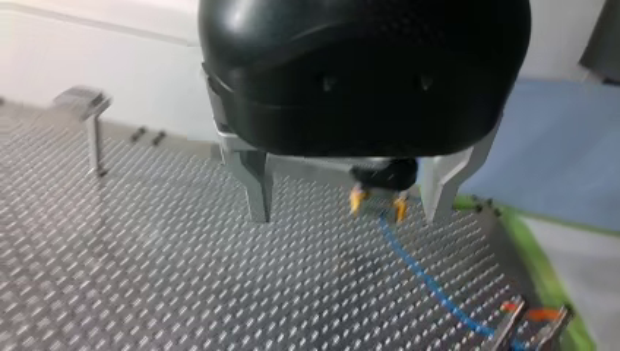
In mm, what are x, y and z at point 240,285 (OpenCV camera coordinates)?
(-73, 95, 438)

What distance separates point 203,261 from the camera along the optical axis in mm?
459

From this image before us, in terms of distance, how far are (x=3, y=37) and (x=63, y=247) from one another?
896 millimetres

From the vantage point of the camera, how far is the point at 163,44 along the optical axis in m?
1.066

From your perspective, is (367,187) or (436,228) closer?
(367,187)

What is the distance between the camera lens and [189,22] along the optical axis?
104.8 cm

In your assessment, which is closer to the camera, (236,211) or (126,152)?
(236,211)

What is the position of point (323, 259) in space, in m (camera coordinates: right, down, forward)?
(0.010, 0.080, 0.502)

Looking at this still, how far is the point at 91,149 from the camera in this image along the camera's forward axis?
53.1 cm

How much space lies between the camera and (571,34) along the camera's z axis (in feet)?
3.769

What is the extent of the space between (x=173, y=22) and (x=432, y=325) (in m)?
0.917

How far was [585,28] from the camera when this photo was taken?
114.2 centimetres

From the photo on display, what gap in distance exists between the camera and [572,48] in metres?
1.169

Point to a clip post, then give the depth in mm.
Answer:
(91, 127), 513 mm

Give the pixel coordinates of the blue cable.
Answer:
(432, 282)

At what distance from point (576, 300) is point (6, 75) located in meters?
1.285

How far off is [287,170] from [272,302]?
0.909ft

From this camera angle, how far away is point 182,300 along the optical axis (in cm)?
40.7

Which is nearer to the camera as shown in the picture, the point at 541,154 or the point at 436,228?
the point at 436,228

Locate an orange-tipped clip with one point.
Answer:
(544,315)
